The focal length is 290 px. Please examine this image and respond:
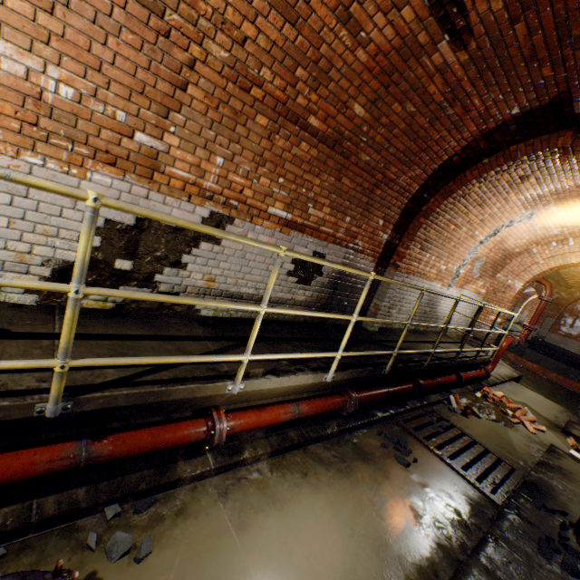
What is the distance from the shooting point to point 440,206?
16.7ft

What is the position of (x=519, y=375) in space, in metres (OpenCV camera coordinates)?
(8.44, 3.14, 10.65)

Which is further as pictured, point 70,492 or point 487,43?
point 487,43

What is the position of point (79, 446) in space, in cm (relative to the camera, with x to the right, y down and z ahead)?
(-145, 108, 200)

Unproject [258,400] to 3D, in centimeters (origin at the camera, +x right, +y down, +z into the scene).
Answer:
(-34, 120, 315)

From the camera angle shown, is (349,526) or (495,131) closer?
(349,526)

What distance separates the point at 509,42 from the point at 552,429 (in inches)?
321

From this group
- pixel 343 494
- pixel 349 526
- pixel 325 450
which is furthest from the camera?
pixel 325 450

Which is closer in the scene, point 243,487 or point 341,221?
point 243,487

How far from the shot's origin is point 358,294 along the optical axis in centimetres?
547

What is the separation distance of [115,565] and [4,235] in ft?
8.45

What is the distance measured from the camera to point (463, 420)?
18.8 ft

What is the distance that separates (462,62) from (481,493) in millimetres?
5154

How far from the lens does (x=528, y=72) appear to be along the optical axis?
313cm

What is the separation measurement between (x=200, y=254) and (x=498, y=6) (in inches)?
142

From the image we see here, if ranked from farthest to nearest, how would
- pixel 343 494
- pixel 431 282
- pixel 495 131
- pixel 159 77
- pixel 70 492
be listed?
1. pixel 431 282
2. pixel 495 131
3. pixel 343 494
4. pixel 159 77
5. pixel 70 492

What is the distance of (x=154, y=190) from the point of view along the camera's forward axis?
2.85 metres

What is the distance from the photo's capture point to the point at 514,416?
671cm

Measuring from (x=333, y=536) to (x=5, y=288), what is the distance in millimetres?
3580

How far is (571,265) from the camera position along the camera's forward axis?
842 centimetres

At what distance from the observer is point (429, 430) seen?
15.8 ft

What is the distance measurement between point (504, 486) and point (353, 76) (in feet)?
18.3

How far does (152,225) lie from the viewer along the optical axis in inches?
116
